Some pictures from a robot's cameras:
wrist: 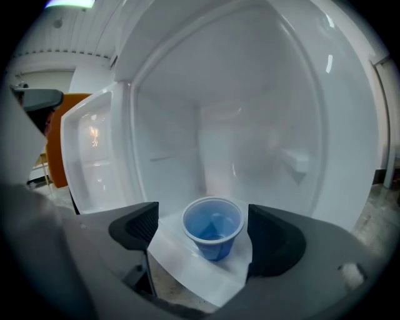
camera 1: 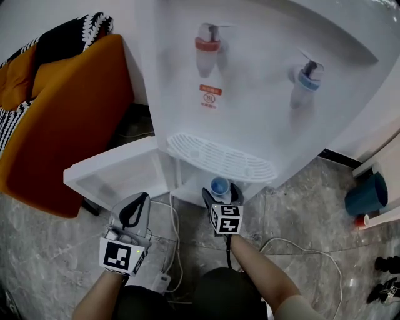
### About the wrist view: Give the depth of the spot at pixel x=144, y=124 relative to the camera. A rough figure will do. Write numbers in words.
Forty-six centimetres

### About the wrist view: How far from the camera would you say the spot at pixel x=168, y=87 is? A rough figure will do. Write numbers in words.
Forty-eight centimetres

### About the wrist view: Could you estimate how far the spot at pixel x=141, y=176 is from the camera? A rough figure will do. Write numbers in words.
Forty-five centimetres

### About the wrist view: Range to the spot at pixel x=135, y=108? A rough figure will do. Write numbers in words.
Forty-two centimetres

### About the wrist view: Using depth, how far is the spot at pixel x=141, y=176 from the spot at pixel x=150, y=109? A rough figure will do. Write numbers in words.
Thirty-eight centimetres

